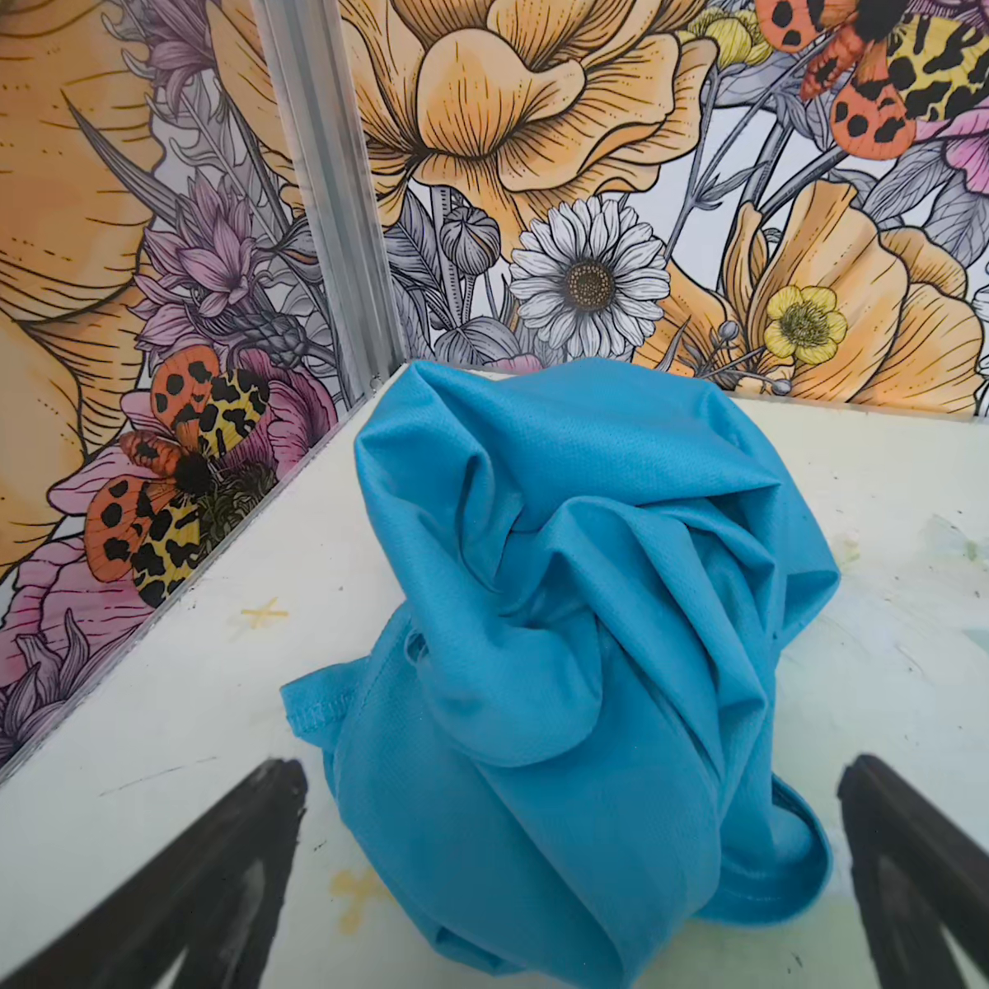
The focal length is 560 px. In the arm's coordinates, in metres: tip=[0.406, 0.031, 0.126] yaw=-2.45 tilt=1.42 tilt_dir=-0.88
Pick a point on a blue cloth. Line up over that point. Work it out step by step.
Blue cloth: at (545, 736)
Spot straight below the gripper: (571, 957)
Error right in the picture: about -0.006 m
Error up in the picture: about 0.035 m
Picture right, in the arm's axes = (cos(yaw), sin(yaw)) = (cos(-2.45), sin(-2.45)) = (-0.770, -0.638)
Picture up, in the arm's axes = (-sin(yaw), cos(yaw)) = (0.638, -0.770)
Move = error right * picture right + error up * picture up = -0.006 * (-0.770, -0.638) + 0.035 * (0.638, -0.770) = (0.027, -0.023) m
Target = tip + move = (0.406, 0.031) + (0.027, -0.023) = (0.433, 0.008) m
Length of the move = sqrt(0.027^2 + (-0.023)^2) = 0.035 m
Lined up to begin with (within 0.02 m)? 0.035 >= 0.02, so no
